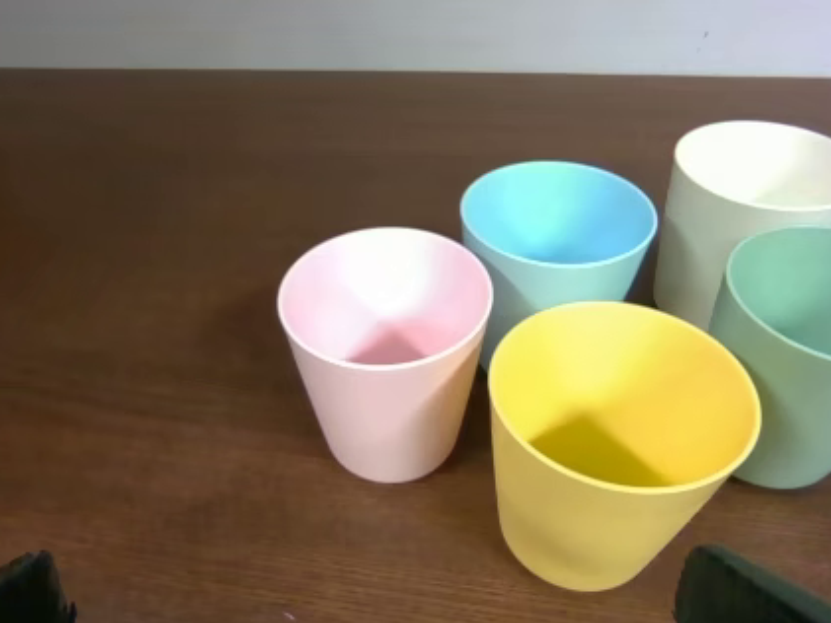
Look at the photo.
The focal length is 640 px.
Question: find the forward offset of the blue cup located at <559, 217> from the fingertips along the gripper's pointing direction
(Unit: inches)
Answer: 8.7 inches forward.

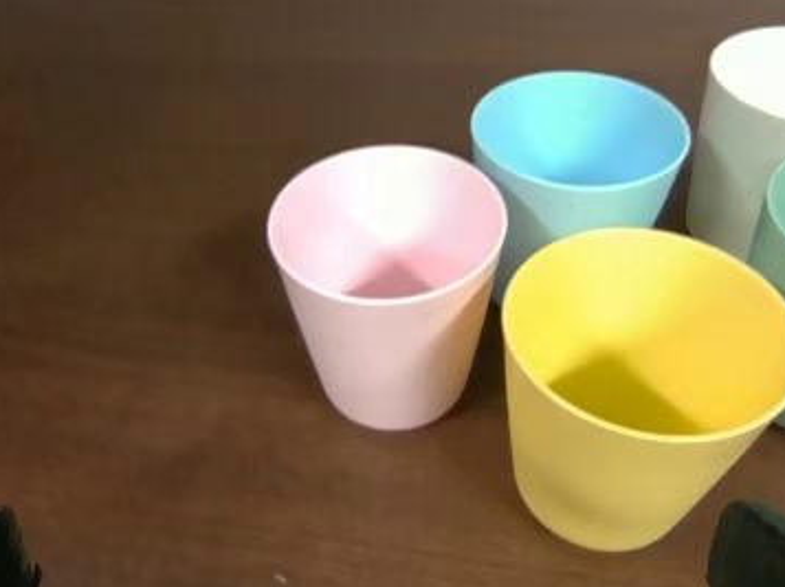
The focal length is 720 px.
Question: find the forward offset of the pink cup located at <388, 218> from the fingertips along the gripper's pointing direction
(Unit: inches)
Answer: 7.1 inches forward.

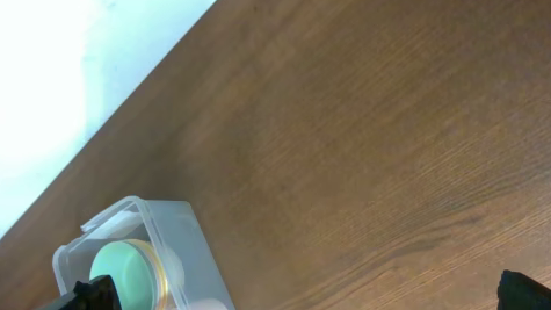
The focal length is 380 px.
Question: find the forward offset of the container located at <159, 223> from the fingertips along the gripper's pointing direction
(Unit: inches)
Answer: 12.0 inches forward.

